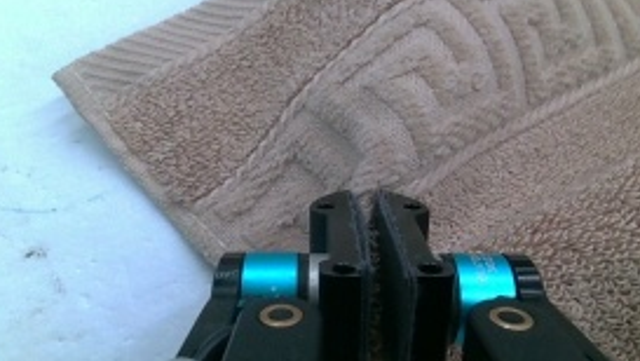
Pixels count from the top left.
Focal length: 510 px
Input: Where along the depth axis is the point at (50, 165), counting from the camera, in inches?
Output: approximately 5.2 in
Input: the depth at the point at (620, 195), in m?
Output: approximately 0.123 m
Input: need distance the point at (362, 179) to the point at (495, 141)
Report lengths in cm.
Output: approximately 4.1 cm
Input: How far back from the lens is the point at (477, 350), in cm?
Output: approximately 6.9 cm
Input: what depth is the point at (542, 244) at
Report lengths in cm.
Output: approximately 11.2 cm
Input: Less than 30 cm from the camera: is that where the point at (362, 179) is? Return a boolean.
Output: true
